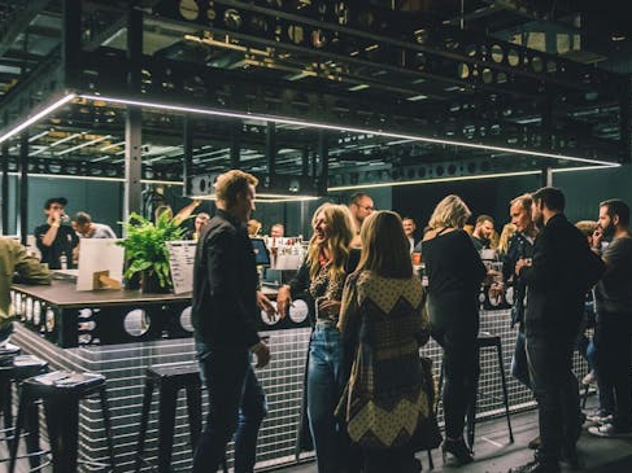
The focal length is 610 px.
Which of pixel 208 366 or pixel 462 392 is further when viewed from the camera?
pixel 462 392

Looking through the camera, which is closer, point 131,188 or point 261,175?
point 131,188

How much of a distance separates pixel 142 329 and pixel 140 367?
0.25 m

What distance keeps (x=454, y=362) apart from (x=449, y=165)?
203 inches

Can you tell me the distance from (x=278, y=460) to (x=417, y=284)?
179 centimetres

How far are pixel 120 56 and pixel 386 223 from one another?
2197 millimetres

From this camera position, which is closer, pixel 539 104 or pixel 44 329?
pixel 44 329

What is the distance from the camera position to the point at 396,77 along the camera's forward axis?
7138 mm

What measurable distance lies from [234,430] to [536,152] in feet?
14.5

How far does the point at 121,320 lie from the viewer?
3.32 metres

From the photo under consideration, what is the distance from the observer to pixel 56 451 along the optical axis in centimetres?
280

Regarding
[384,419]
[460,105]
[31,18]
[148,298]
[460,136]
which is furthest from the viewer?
[460,105]

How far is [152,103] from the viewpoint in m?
3.99

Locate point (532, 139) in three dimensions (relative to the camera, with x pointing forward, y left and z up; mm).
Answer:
(6152, -2185, 981)

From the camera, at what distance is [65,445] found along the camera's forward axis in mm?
2752

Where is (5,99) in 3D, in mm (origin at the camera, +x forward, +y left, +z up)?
(5734, 2928, 1299)

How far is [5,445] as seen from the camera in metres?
4.11

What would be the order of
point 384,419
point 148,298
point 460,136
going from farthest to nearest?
point 460,136, point 148,298, point 384,419

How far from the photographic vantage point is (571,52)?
20.4ft

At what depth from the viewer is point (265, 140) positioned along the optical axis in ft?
31.6

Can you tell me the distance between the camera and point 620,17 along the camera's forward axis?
418 cm

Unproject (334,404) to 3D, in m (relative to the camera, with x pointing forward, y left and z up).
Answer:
(3.01, -0.09, -0.83)

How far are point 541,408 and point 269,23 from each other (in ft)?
10.1
